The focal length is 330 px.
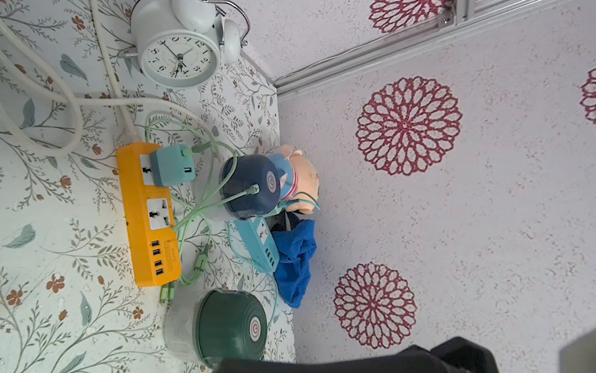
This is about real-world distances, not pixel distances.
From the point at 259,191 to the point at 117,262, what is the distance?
7.66 inches

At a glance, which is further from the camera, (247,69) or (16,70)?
(247,69)

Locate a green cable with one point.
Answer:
[240, 194]

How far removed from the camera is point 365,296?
749 millimetres

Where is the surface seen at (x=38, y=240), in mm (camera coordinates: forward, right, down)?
(262, -233, 45)

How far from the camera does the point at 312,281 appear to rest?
79.5 centimetres

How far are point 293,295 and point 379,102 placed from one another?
1.496 feet

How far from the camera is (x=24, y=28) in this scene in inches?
11.10

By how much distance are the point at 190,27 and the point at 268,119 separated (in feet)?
1.303

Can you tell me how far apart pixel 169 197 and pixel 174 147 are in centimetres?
6.3

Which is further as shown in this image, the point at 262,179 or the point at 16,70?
the point at 262,179

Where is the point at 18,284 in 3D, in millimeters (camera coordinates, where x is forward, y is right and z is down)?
(242, -236, 77)

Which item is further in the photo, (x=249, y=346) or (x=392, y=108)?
(x=392, y=108)

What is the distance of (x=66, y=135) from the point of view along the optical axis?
0.302 metres

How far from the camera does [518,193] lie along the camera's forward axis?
0.689 m

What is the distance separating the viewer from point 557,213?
66.5 centimetres

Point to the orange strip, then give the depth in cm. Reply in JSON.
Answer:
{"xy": [149, 216], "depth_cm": 34.9}

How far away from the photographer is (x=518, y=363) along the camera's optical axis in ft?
2.110

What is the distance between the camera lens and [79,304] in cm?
28.6
